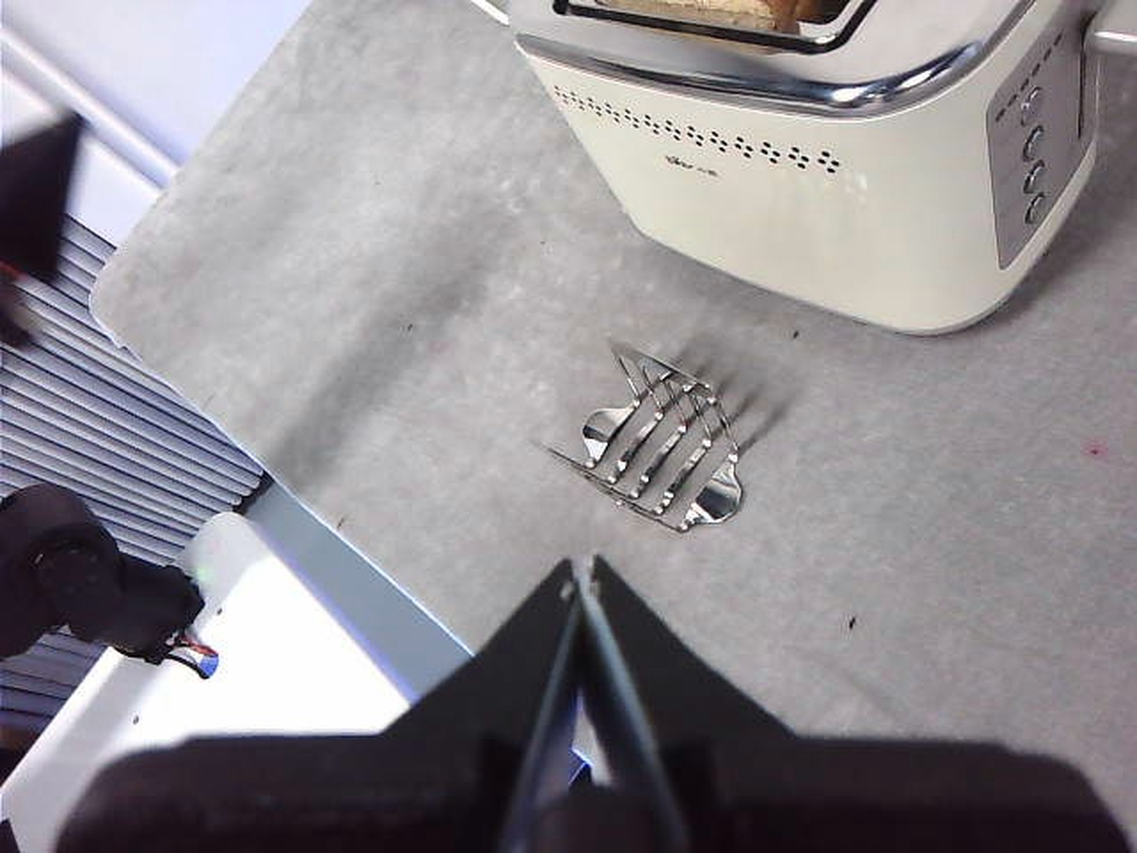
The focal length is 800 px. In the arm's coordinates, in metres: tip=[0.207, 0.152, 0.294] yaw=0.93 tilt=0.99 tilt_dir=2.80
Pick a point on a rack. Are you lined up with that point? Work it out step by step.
Rack: pixel (661, 450)
Where the gripper would land if lowered straight down: (848, 819)
Error right in the picture ≈ -0.072 m
Error up in the picture ≈ 0.192 m
Picture right, in the arm's axes = (cos(yaw), sin(yaw)) = (cos(0.93), sin(0.93)) = (0.598, 0.802)
Picture up, in the arm's axes = (-sin(yaw), cos(yaw)) = (-0.802, 0.598)
Move = error right × picture right + error up × picture up = -0.072 × (0.598, 0.802) + 0.192 × (-0.802, 0.598) = (-0.197, 0.057) m
Target = tip + move = (0.207, 0.152) + (-0.197, 0.057) = (0.010, 0.209) m
Distance to move = √((-0.197)² + 0.057²) = 0.205 m
Lined up (within 0.02 m)? 0.205 ≥ 0.02, so no
